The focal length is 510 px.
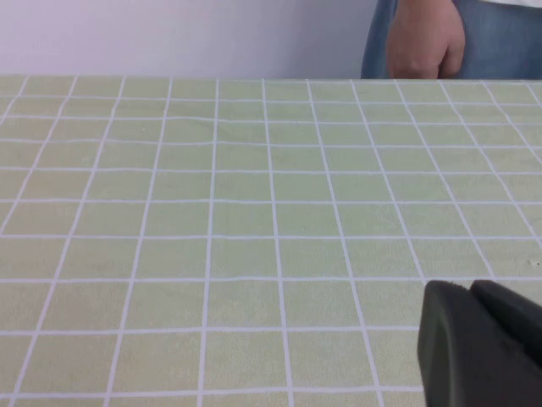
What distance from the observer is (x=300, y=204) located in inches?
18.98

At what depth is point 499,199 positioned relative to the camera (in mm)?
498

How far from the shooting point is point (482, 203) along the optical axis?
1.621 feet

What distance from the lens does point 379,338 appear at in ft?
1.23

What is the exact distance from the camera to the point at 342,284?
0.41m

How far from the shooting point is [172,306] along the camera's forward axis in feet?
1.27

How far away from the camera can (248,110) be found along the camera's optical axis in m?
0.60

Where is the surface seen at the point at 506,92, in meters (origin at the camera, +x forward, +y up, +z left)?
(0.654, 0.149, -0.303)

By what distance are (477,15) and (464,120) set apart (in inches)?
7.13

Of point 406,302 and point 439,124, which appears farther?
point 439,124

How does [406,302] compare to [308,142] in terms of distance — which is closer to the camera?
[406,302]

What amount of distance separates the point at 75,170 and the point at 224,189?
149mm

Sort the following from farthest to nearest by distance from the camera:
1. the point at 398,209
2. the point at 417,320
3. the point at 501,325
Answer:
the point at 398,209 > the point at 417,320 > the point at 501,325

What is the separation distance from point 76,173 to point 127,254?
0.419 feet

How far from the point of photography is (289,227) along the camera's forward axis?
18.07 inches

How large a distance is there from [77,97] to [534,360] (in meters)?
0.61

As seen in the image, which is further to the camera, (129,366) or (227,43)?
(227,43)

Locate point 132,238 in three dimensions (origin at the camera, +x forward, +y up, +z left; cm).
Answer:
(43.9, -2.4, 11.6)

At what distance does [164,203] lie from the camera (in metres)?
0.47

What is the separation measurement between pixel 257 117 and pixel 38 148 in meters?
0.24

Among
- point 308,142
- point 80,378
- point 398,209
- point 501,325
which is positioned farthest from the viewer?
point 308,142

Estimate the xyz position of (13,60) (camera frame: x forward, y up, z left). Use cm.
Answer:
(80.3, 23.3, 39.6)

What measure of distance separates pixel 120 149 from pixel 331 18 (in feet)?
1.40
